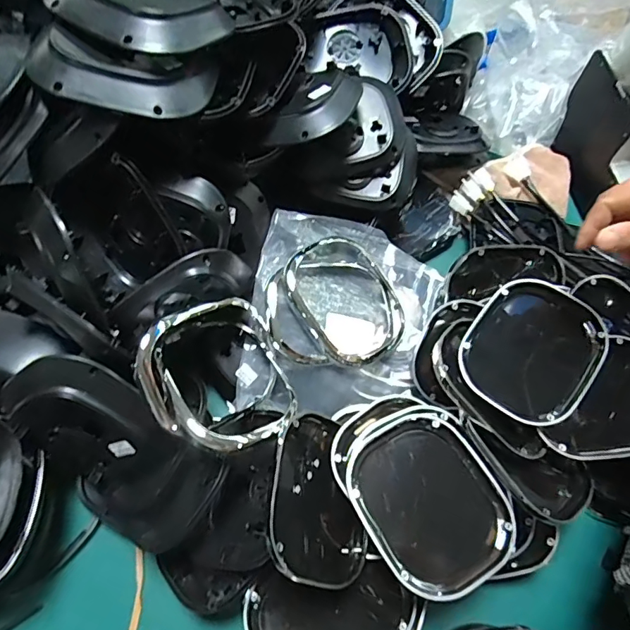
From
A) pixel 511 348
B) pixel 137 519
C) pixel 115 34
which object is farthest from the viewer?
pixel 511 348

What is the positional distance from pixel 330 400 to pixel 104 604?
296 mm

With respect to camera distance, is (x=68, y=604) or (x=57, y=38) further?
(x=68, y=604)

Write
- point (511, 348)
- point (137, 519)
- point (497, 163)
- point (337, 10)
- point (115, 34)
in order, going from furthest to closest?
1. point (497, 163)
2. point (337, 10)
3. point (511, 348)
4. point (137, 519)
5. point (115, 34)

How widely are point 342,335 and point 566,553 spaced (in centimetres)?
33.3

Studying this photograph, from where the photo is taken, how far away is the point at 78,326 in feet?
1.233

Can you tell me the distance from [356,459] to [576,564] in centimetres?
28.1

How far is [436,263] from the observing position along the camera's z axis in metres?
0.657

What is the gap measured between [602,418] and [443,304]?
258 mm

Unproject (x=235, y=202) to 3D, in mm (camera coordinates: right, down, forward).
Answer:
(-81, -114, 488)

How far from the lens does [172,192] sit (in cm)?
44.0

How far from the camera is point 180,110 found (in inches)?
15.58

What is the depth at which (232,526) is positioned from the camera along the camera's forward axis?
41.9 centimetres

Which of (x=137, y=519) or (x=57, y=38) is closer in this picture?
(x=57, y=38)

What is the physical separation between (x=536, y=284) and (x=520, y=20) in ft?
1.247

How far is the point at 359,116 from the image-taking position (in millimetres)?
526

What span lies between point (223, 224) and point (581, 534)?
49.5cm

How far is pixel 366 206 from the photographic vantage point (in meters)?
0.544

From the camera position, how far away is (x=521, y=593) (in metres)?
0.462

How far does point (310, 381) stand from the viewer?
487mm

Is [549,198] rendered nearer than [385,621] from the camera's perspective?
No

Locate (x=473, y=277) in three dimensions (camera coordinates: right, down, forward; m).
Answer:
(0.197, -0.046, 0.577)

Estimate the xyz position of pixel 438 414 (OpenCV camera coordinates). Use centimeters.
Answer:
(11.8, 9.5, 43.5)
